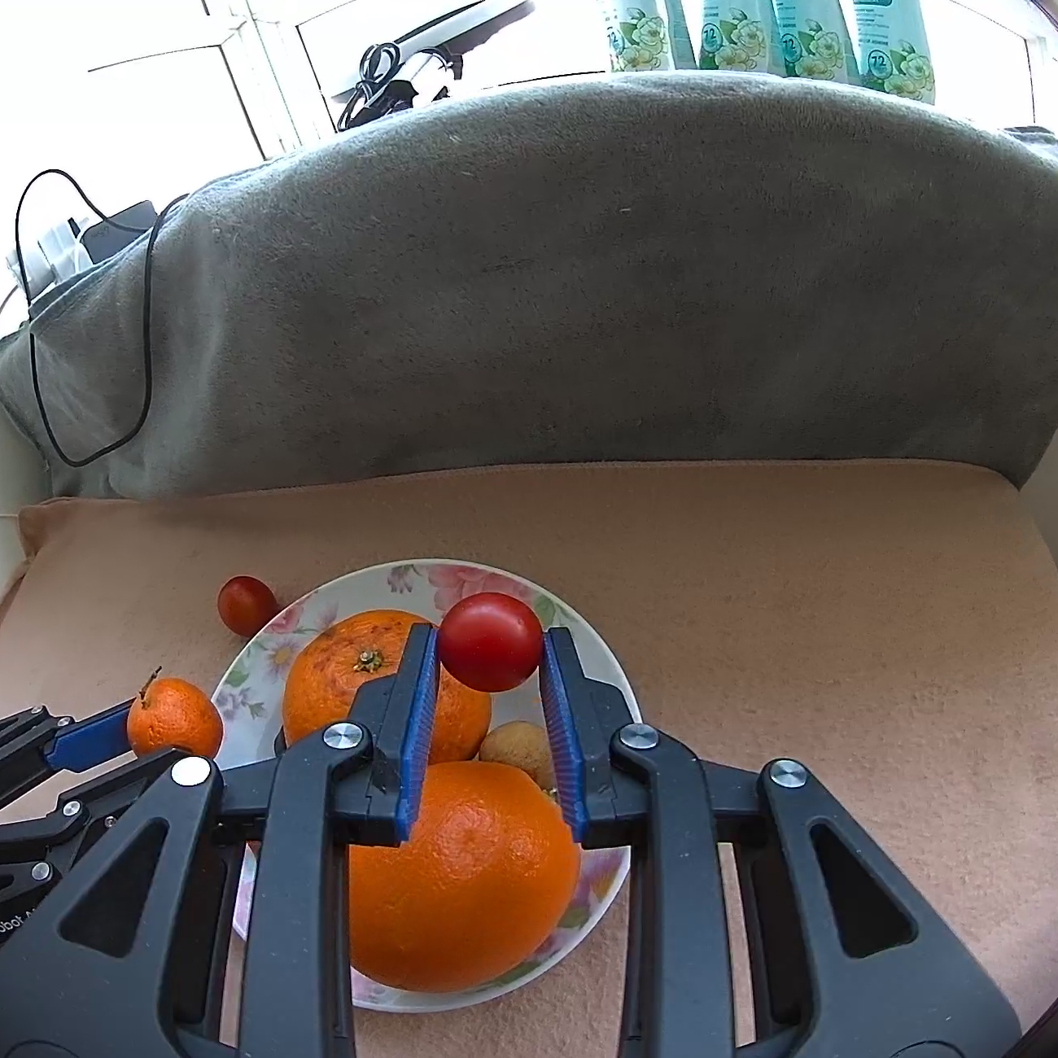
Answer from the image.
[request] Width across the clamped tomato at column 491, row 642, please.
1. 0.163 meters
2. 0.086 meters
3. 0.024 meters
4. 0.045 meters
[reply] 3. 0.024 meters
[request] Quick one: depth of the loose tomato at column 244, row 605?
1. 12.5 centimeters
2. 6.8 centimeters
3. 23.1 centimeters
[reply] 3. 23.1 centimeters
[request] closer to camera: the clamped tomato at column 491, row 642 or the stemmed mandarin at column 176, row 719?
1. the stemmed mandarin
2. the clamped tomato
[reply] 2. the clamped tomato
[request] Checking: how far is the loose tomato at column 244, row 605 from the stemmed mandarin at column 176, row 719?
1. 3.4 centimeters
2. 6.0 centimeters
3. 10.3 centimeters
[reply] 3. 10.3 centimeters
